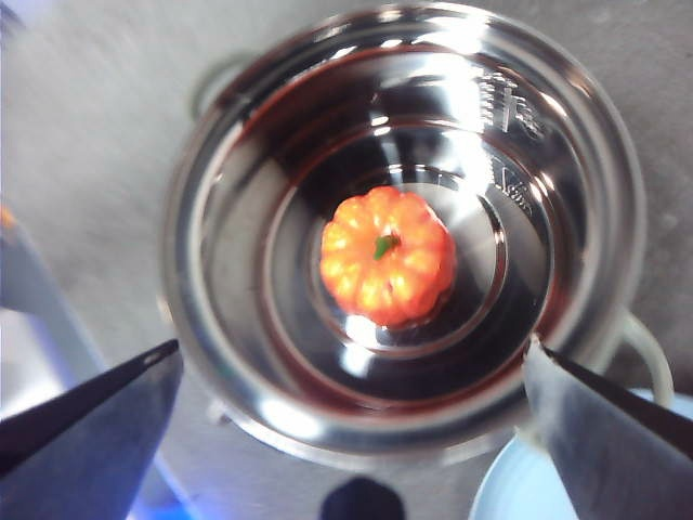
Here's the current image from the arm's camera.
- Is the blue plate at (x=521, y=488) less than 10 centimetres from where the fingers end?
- Nope
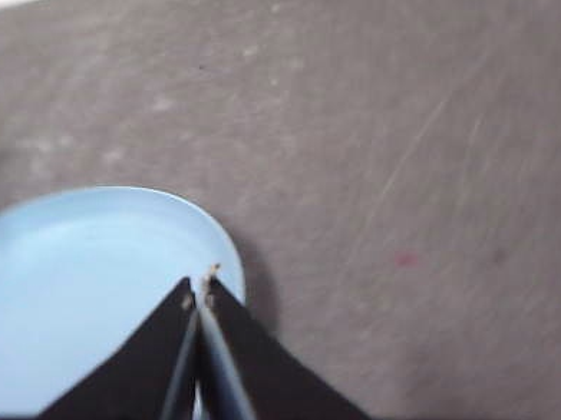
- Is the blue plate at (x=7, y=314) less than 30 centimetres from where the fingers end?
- Yep
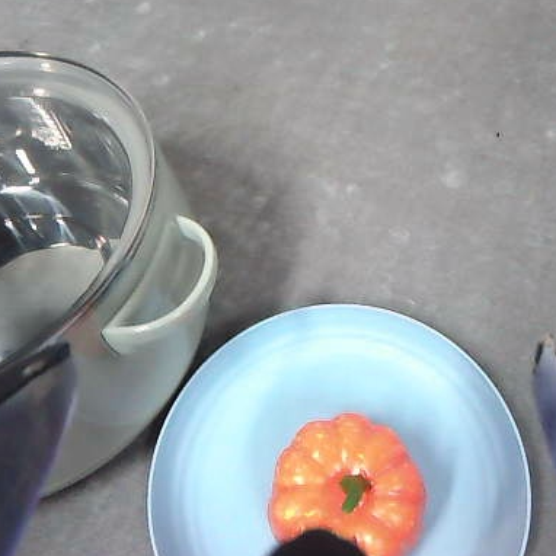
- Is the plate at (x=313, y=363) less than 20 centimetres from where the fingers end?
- Nope
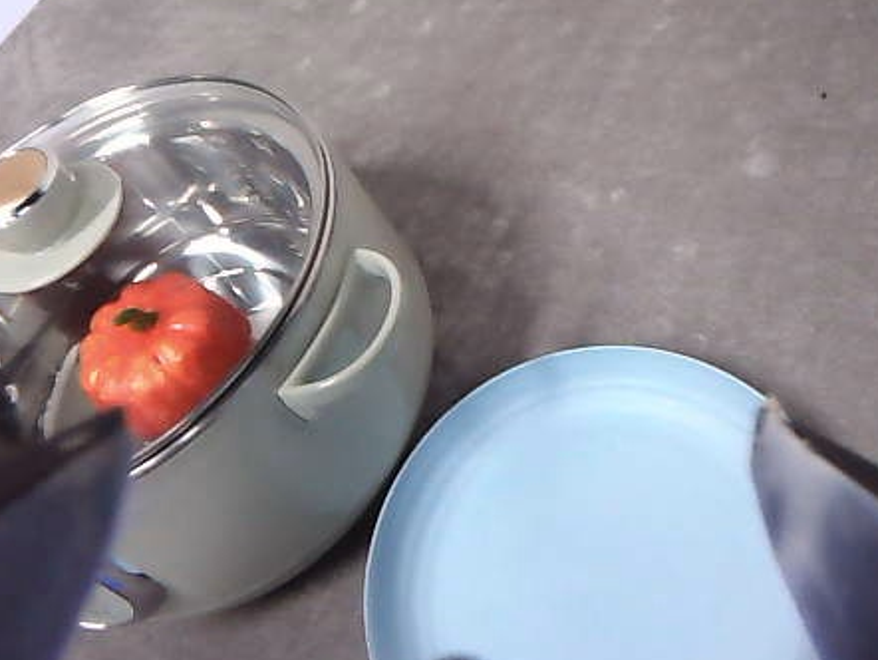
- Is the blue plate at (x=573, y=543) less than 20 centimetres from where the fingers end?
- Nope
